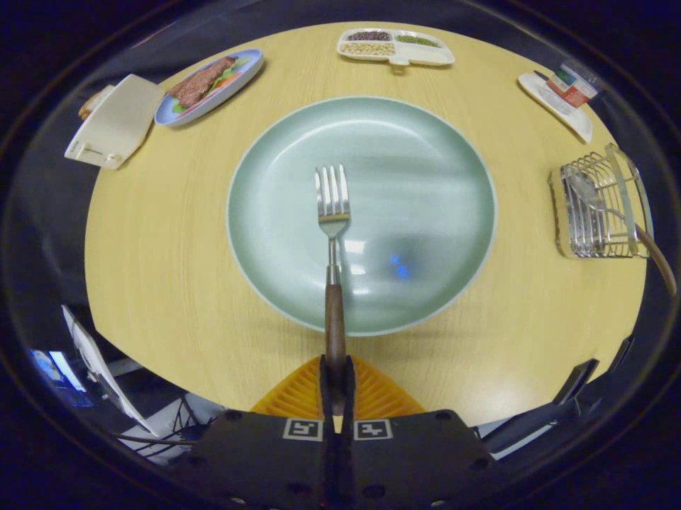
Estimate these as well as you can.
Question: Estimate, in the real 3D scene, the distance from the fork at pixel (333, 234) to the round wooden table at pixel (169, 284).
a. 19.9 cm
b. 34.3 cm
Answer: a.

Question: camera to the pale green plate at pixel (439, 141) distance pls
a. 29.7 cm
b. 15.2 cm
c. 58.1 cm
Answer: b.

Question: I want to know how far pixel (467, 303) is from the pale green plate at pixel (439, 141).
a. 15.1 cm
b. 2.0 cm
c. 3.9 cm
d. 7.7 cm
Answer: a.

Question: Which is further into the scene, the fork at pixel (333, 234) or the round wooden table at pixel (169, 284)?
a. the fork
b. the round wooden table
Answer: b.

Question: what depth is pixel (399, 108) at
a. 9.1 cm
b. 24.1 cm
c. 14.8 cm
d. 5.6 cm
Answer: c.

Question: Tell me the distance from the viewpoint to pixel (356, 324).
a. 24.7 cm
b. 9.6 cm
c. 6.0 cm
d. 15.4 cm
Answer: d.

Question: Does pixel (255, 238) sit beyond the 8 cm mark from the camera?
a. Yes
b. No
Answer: a.

